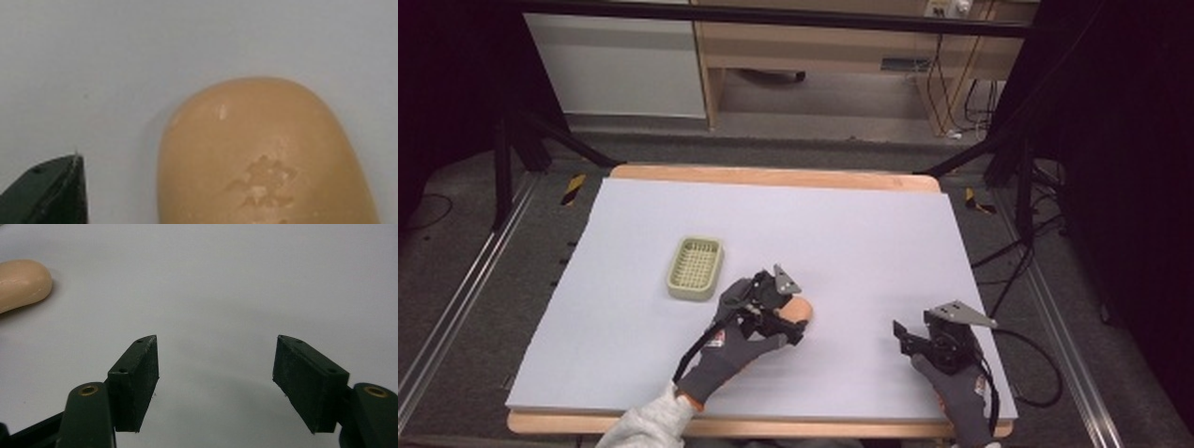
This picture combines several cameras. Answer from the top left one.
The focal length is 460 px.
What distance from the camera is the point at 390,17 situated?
0.165 meters

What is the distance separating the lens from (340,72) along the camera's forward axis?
15.7cm

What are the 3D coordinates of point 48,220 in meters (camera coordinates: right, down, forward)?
(-0.026, 0.019, 0.079)

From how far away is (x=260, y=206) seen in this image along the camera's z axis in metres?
0.114

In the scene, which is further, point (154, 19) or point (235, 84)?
point (154, 19)

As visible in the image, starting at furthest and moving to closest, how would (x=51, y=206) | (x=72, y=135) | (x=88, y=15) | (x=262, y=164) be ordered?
(x=88, y=15), (x=72, y=135), (x=262, y=164), (x=51, y=206)

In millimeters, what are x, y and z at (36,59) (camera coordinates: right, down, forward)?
(-60, -19, 170)

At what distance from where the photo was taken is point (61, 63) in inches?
6.62

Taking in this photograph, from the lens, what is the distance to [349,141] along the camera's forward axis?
0.145 meters

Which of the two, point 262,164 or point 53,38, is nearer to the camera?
point 262,164

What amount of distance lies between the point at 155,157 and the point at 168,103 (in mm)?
20

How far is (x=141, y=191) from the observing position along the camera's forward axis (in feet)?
0.471

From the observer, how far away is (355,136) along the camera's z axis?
14.6 centimetres

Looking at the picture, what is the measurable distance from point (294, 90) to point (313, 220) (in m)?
0.041

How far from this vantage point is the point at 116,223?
5.50 inches

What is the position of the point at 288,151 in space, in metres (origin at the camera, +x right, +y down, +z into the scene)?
(0.024, 0.011, 0.122)

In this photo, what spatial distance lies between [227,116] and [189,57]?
42 mm

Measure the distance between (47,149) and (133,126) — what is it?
0.098 ft

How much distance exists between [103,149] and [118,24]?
0.166 ft

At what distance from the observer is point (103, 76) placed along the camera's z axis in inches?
6.46

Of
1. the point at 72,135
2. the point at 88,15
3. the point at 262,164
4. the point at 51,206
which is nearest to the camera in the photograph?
the point at 51,206

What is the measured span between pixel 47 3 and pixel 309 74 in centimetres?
10.4

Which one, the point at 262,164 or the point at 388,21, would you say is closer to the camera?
the point at 262,164
